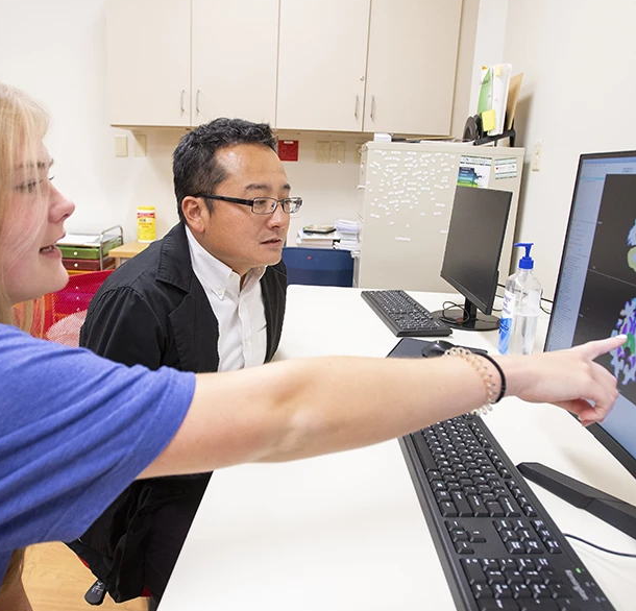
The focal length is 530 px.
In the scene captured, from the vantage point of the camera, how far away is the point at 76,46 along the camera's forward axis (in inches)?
128

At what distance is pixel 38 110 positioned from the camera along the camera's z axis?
0.69m

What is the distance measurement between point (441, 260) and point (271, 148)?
3.83ft

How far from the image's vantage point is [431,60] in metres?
2.88

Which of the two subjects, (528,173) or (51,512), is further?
(528,173)

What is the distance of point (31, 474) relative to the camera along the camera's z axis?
45cm

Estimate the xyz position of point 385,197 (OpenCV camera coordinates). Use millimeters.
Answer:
(298, -478, 2324)

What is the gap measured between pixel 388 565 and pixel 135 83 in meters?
3.03

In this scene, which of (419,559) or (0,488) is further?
(419,559)

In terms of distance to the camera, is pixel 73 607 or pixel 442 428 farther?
pixel 73 607

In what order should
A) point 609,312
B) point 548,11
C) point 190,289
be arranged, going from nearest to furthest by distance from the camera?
point 609,312, point 190,289, point 548,11

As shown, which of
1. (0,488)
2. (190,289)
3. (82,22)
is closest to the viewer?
(0,488)

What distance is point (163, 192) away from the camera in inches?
136

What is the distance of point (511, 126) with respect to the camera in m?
2.36

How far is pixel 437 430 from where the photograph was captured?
0.91 m

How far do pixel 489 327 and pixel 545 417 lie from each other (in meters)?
0.61

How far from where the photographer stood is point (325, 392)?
0.55 meters

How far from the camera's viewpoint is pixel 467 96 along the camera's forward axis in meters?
2.96

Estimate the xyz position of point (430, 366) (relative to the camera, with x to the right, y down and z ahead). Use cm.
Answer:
(13, 7, 60)

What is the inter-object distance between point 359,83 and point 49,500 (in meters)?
2.84

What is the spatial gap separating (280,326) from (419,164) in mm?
1189

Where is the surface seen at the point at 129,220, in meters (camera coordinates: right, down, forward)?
(-1.25, -0.56, 3.50)

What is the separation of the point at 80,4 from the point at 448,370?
3586 mm
